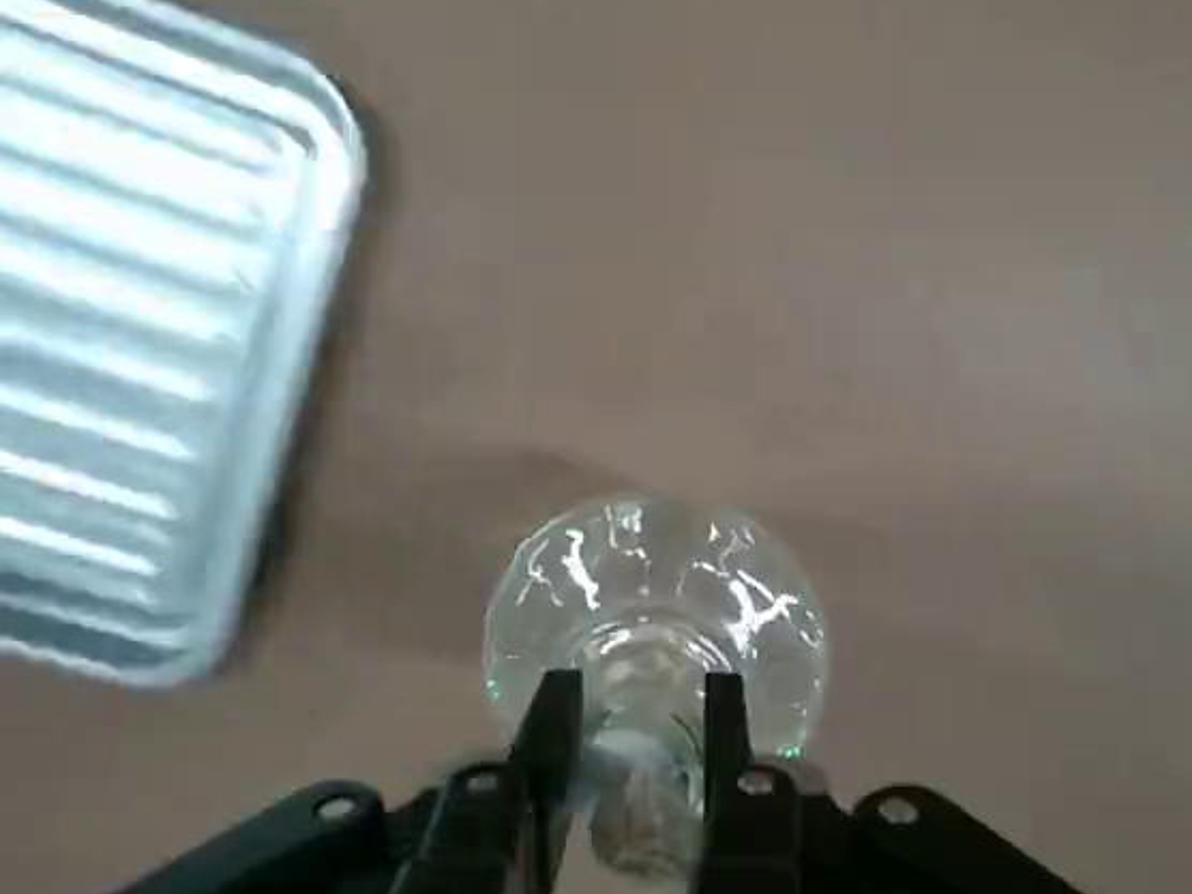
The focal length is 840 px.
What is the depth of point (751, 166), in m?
0.262
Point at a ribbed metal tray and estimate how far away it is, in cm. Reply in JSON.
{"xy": [183, 166], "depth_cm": 24.5}
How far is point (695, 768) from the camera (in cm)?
13.5
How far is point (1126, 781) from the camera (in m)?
0.307
